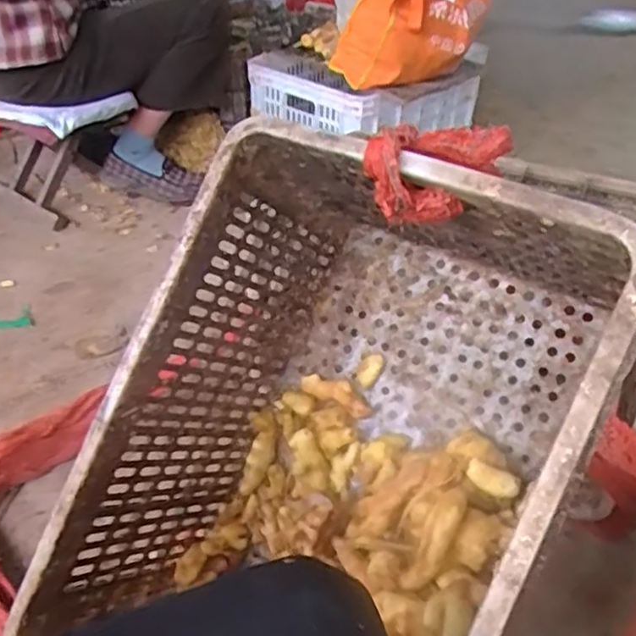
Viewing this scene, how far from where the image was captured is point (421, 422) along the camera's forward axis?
71.8 cm

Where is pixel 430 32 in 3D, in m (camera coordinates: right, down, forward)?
(0.201, -0.510, 1.180)

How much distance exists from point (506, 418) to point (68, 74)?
986mm

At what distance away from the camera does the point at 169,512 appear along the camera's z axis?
70.0 centimetres

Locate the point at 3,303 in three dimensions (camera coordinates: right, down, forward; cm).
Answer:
(-59.0, -2.7, 123.4)

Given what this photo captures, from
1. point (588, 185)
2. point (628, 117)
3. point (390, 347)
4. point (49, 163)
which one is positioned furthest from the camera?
point (628, 117)

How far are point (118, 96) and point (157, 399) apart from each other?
86.4 centimetres

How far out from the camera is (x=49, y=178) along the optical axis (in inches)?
58.42

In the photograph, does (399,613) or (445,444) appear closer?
(399,613)

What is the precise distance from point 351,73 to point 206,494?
2.705 feet

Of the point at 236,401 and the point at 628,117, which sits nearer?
the point at 236,401

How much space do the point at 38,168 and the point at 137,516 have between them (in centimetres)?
108.8

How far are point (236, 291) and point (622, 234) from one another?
13.69 inches

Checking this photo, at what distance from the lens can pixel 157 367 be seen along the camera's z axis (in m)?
0.586

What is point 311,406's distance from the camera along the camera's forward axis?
75.1cm

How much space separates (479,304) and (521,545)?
332 millimetres

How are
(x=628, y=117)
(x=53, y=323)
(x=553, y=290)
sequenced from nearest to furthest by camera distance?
1. (x=553, y=290)
2. (x=53, y=323)
3. (x=628, y=117)

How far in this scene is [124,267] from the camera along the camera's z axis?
1.342 m

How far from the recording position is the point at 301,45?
1389 millimetres

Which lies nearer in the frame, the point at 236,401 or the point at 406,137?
the point at 406,137

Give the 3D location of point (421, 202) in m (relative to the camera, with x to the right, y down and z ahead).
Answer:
(0.074, -0.083, 0.481)

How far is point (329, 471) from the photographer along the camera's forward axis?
28.91 inches

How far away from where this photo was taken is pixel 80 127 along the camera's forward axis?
4.085 feet
